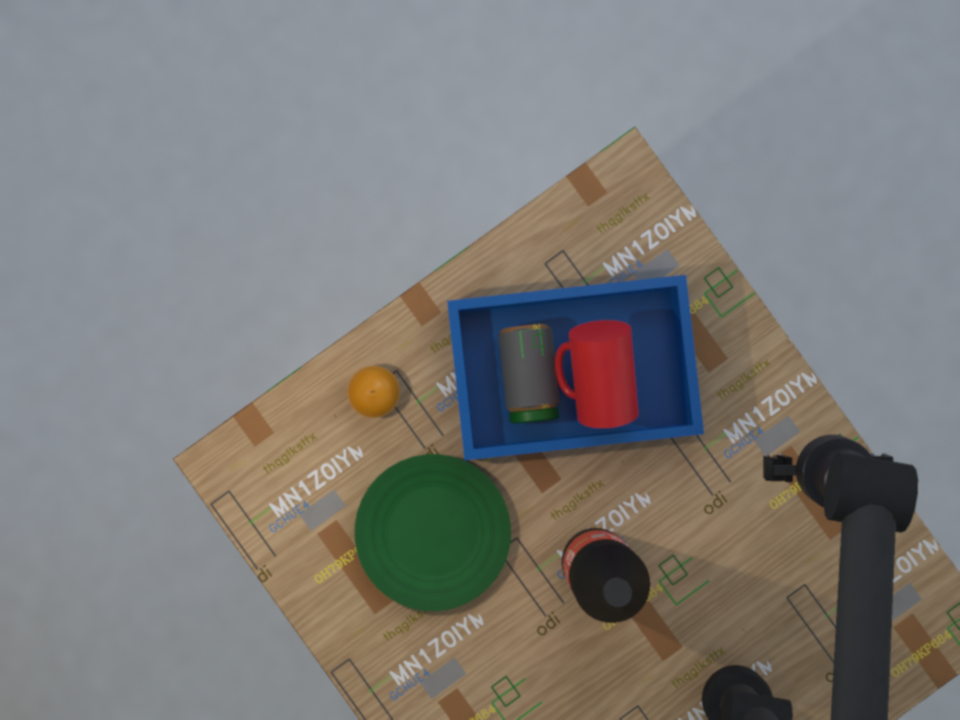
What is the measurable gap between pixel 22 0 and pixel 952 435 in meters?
1.877

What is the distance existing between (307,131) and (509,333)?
1.003 metres

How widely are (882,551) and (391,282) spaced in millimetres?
1461

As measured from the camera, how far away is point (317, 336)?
8.875ft

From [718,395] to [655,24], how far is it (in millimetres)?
1037

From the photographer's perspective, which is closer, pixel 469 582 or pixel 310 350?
pixel 469 582

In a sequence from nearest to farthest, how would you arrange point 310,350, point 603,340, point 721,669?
point 603,340
point 721,669
point 310,350

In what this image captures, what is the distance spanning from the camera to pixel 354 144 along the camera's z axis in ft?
8.906

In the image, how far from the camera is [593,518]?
1917mm

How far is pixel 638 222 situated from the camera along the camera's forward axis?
75.89 inches

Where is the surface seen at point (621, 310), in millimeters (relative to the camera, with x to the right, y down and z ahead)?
(183, -64, 1922)

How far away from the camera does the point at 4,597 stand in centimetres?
269.2

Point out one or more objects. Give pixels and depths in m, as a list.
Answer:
- mug (601, 373): 1.785 m
- plate (432, 532): 1.913 m

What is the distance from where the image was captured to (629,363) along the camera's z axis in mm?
1797

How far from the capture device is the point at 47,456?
269.9 centimetres

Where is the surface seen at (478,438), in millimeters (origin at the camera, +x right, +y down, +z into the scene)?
(-2, 101, 1917)

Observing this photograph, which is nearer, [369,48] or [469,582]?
[469,582]

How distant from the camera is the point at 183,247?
106.66 inches
